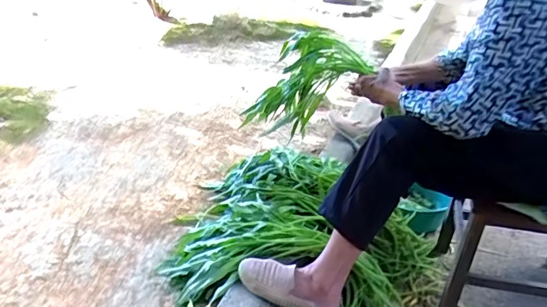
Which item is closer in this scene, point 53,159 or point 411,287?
point 411,287

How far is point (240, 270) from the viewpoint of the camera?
1.023m

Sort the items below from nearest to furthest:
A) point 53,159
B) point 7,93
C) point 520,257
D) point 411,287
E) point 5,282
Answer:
point 5,282, point 411,287, point 520,257, point 53,159, point 7,93

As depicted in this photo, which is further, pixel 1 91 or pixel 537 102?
pixel 1 91

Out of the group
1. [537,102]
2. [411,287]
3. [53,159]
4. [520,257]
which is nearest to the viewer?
[537,102]

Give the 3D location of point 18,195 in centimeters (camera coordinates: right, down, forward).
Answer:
(-76.9, 12.7, 143.7)

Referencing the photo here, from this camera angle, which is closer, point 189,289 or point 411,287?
point 189,289

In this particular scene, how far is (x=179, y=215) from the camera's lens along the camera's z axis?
4.531 feet

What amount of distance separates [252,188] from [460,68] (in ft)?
2.101

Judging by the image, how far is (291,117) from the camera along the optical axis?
1.345m

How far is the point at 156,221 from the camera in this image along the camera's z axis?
4.435ft

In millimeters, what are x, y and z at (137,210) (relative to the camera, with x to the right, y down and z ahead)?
(-398, 165, 1392)

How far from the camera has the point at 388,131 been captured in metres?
0.931

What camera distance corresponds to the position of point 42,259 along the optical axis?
1.182 m

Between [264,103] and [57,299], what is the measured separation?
0.683m

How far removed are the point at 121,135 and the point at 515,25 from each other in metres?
1.403

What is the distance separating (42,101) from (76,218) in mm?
969

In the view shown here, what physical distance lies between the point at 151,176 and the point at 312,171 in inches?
22.44

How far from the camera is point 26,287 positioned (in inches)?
43.28

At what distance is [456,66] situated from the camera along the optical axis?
1243 mm

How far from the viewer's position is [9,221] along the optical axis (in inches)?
51.88

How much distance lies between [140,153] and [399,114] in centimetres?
102.2

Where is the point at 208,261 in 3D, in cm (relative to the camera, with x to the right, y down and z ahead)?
(-14.7, 24.5, 108.1)
